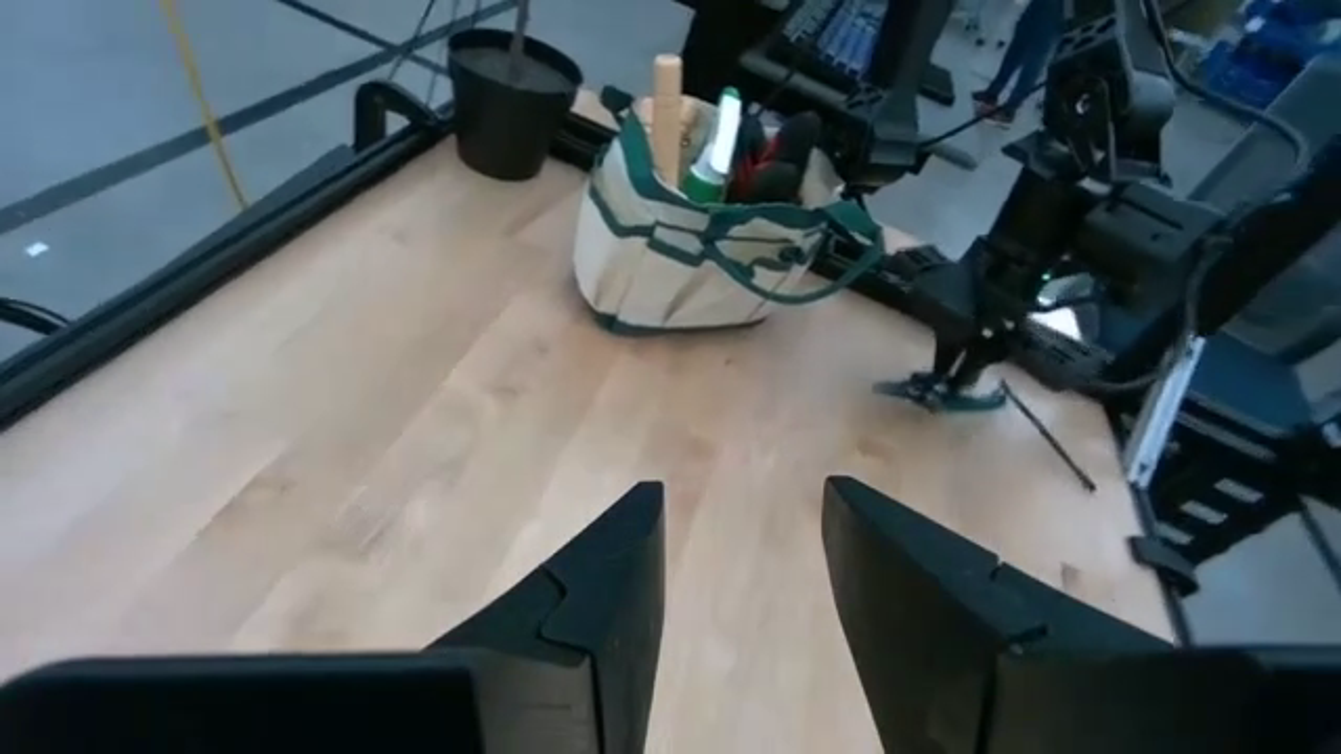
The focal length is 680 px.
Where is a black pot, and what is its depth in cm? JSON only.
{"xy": [510, 107], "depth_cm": 57.6}
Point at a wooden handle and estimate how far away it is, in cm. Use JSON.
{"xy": [667, 70], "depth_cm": 40.9}
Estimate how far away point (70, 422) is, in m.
0.350
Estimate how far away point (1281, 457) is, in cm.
71.0
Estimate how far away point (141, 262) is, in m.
1.495
